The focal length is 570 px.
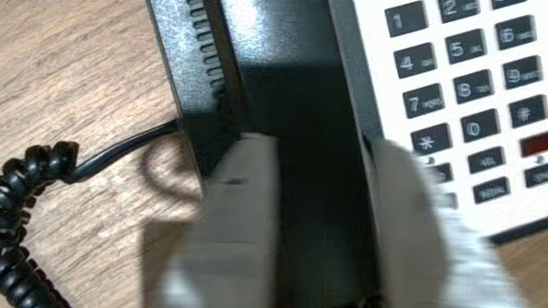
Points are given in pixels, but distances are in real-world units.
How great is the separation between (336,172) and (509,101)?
10.1cm

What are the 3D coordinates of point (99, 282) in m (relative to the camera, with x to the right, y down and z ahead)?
(-0.076, 0.056, 0.247)

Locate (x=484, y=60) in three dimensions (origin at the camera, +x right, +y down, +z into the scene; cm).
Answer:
(8.2, -3.6, 22.5)

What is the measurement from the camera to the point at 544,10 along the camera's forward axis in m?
0.226

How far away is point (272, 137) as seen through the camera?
16.8cm

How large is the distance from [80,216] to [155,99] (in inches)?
2.34

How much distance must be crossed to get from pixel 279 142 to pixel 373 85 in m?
0.067

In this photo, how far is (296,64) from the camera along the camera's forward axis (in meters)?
0.173

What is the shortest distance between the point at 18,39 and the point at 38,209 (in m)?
0.071

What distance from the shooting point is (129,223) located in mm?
247

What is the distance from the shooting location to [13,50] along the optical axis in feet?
0.782

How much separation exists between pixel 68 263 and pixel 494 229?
18.1 centimetres

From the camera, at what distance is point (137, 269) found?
24.9cm

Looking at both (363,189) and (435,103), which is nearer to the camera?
(363,189)

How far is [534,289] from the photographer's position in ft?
0.899

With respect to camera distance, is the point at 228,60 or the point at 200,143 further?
the point at 200,143

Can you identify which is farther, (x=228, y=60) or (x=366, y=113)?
(x=366, y=113)

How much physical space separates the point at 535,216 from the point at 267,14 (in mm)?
144

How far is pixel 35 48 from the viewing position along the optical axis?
9.42 inches

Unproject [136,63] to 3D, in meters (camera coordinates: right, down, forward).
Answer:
(-0.058, -0.038, 0.243)

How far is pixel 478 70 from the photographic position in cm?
22.6
